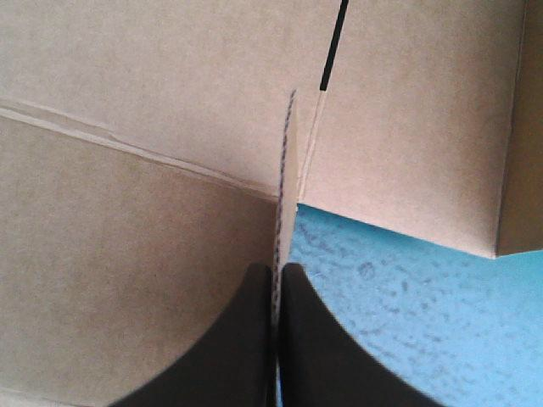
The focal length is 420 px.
How far from the camera would you say the spot at (461, 388) is?
[a] 23.3 centimetres
[b] 13.3 centimetres
-> [a]
What's the as-the-crow-flies distance from the spot at (535, 183) to the spot at (376, 231)?
[a] 43.8 centimetres
[b] 15.0 centimetres
[c] 8.8 centimetres
[d] 25.6 centimetres
-> [c]
Let me check the distance from the spot at (164, 349) to the spot at (355, 170).
[a] 3.3 centimetres
[b] 5.2 centimetres
[c] 13.2 centimetres
[d] 8.3 centimetres
-> [c]
please estimate depth for the spot at (355, 170)
[a] 23.2 centimetres
[b] 44.8 centimetres
-> [a]
For this image, determine the depth of the spot at (535, 183).
[a] 13.8 centimetres
[b] 22.6 centimetres
[c] 37.1 centimetres
-> [b]
What's the distance to the spot at (164, 349) from the camera position?
[a] 19.1 centimetres
[b] 41.3 centimetres
-> [a]
Distance of the spot at (316, 141) from the lens?
[a] 22.7 centimetres
[b] 15.8 centimetres
-> [a]
How far away does the spot at (376, 231) sit from the point where this was shot?
[a] 36.9 centimetres
[b] 23.2 centimetres
-> [b]
